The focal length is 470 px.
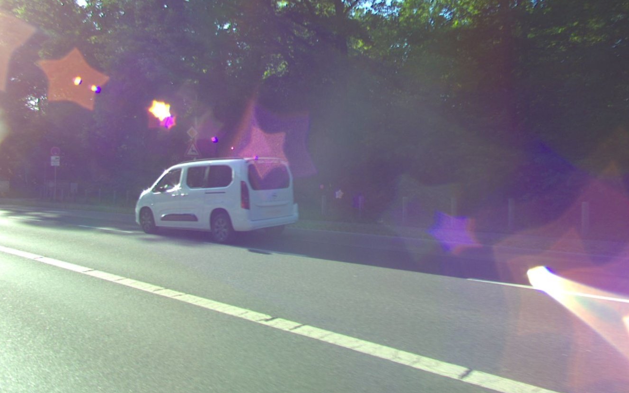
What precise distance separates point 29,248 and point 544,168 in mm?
15402

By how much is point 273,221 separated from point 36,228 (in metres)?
9.02

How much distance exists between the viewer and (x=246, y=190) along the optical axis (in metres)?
9.53

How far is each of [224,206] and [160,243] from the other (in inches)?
70.4

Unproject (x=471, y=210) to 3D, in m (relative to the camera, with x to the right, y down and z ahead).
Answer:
(5.27, 0.43, 16.19)

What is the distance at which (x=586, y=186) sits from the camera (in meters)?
13.9

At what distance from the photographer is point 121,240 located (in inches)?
438

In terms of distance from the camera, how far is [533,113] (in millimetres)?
20813

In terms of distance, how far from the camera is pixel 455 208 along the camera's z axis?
46.8ft

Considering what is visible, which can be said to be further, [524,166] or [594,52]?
[524,166]

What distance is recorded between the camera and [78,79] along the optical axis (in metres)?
23.2

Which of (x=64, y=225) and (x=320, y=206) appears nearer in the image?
(x=320, y=206)

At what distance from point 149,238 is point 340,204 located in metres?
4.76

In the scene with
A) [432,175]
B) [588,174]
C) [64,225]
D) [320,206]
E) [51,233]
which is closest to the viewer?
[320,206]

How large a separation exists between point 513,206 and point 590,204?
1.83m

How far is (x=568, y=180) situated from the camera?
539 inches

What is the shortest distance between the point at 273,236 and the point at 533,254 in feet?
15.2

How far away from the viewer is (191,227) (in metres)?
10.7

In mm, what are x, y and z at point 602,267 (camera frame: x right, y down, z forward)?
(4263, 1013, 7237)

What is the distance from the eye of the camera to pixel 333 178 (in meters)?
10.0

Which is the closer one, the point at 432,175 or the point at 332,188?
the point at 332,188

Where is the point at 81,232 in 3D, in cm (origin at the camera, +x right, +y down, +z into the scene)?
(-639, 97, 1278)

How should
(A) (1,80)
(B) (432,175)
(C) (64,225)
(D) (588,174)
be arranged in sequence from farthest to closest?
(A) (1,80) > (B) (432,175) > (C) (64,225) > (D) (588,174)
